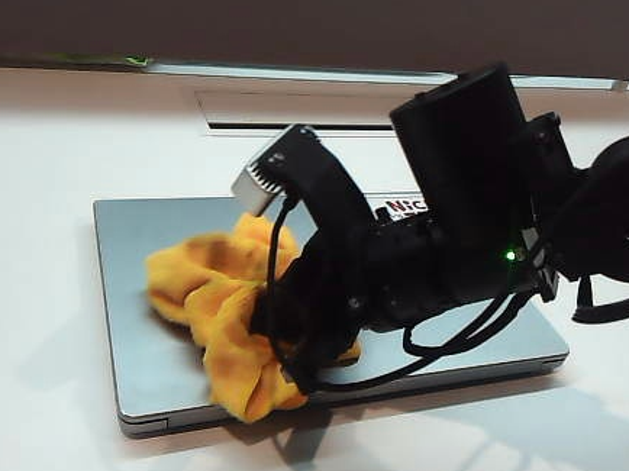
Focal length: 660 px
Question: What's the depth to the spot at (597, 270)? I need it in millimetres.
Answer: 299 millimetres

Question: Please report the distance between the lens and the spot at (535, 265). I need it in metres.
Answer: 0.319 metres

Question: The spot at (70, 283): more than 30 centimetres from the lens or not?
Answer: yep

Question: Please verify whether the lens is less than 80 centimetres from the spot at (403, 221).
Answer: yep

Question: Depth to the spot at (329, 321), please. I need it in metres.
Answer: 0.365 metres

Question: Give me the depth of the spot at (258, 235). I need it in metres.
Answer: 0.479 metres

